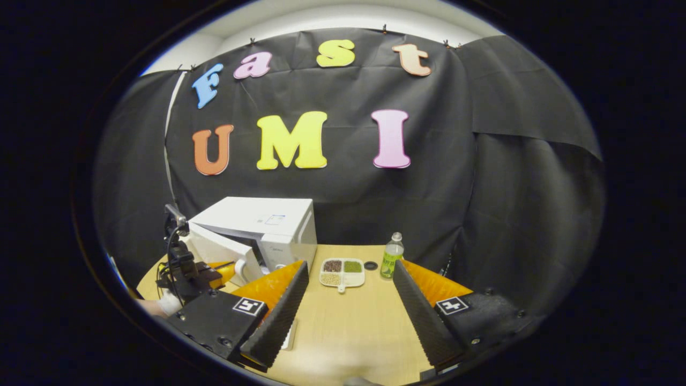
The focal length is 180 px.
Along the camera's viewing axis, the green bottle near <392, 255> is 18.5 inches out.
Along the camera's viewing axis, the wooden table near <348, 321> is 14.3 inches out.
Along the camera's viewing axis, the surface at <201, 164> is 29.2 inches out.
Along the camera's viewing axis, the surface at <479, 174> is 25.1 inches out.
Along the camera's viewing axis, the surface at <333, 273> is 22.1 inches out.
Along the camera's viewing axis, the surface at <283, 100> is 26.5 inches out.
